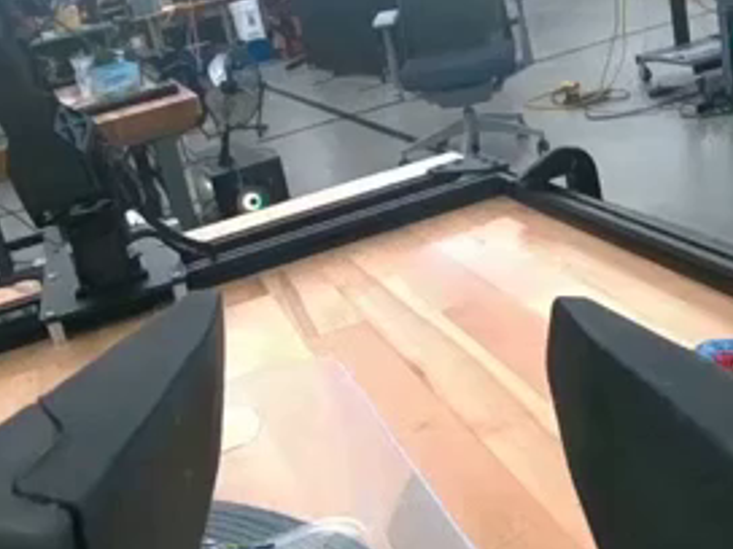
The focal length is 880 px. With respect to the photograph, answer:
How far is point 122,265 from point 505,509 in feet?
1.446

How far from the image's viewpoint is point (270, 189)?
2.889 m

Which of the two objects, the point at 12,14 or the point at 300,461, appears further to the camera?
the point at 12,14

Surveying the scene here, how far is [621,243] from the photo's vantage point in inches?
25.80

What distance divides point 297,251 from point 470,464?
375 mm

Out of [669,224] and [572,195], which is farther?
[572,195]

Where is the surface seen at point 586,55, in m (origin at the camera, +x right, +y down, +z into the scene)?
(1.235, -1.248, 4.878)

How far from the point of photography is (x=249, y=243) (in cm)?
80.9

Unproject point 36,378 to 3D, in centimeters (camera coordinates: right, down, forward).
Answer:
(-25.5, 7.9, 66.1)

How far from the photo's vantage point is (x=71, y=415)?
7.1 cm

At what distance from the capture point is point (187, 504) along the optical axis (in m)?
0.087

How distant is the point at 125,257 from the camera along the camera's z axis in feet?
2.416

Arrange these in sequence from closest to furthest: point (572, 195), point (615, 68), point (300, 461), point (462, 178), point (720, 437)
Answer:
1. point (720, 437)
2. point (300, 461)
3. point (572, 195)
4. point (462, 178)
5. point (615, 68)

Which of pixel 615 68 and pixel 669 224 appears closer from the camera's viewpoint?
pixel 669 224

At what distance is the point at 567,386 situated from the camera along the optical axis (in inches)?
4.01

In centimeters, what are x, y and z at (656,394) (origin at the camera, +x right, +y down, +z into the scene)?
(2.6, 1.1, 8.1)

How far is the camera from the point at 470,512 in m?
0.416

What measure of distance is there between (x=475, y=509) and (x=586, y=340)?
0.338 meters

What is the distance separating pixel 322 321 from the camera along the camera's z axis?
0.649 meters

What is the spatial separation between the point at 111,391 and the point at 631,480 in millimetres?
50

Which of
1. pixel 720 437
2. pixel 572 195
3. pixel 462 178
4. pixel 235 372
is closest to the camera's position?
pixel 720 437

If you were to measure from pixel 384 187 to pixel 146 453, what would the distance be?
818 millimetres

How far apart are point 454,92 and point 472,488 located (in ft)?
10.547
